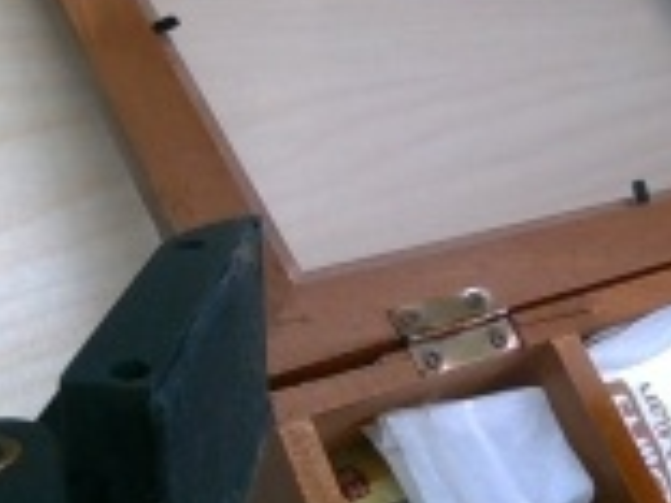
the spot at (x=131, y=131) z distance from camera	7.8 in.
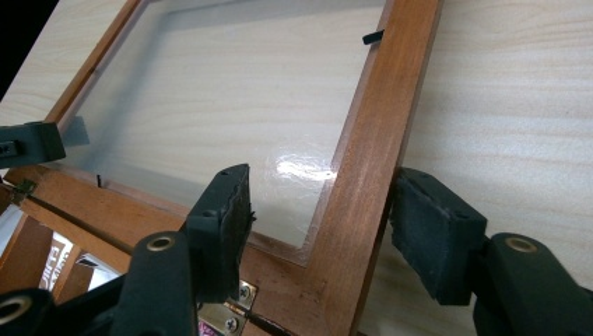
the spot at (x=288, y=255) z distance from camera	3.3 in.
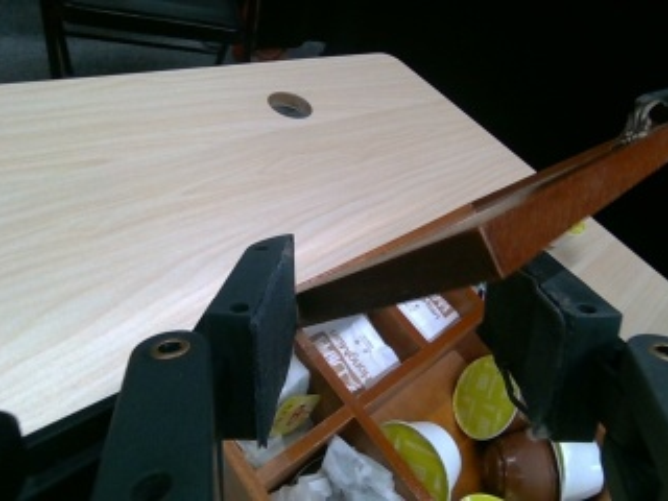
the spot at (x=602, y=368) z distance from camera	2.4 in.
